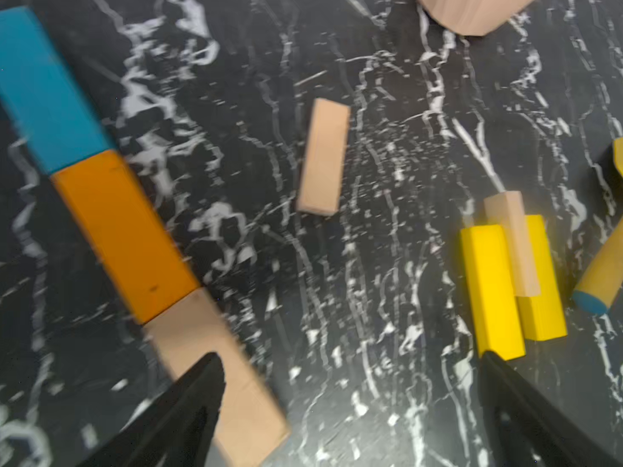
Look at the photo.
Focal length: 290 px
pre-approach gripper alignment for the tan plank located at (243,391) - left by 5.7 cm and down by 6.2 cm
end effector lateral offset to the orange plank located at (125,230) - left by 12.0 cm
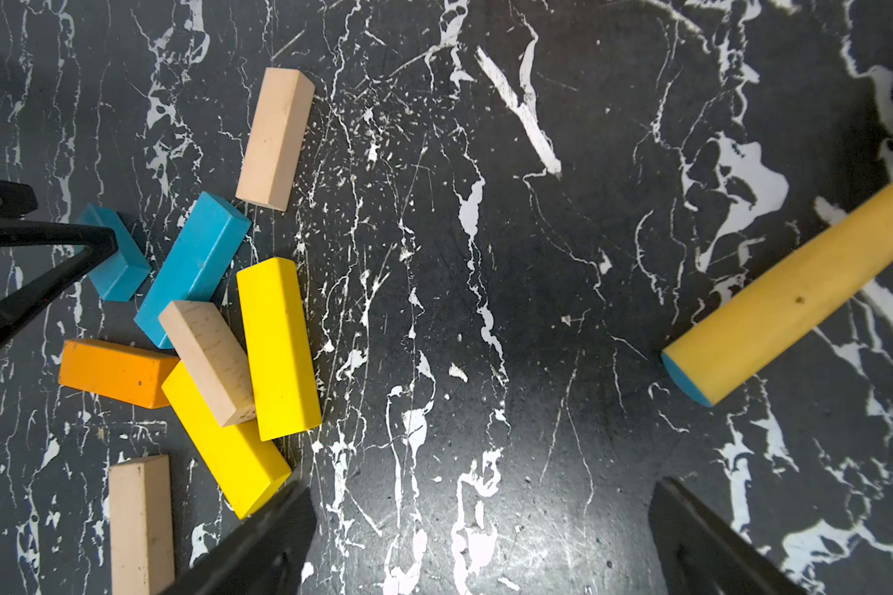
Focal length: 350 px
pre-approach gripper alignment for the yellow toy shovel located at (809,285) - right by 11.1 cm and up by 3.8 cm
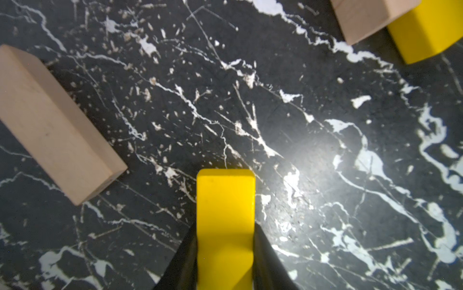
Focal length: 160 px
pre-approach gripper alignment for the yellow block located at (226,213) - left by 0.0 cm and up by 2.4 cm
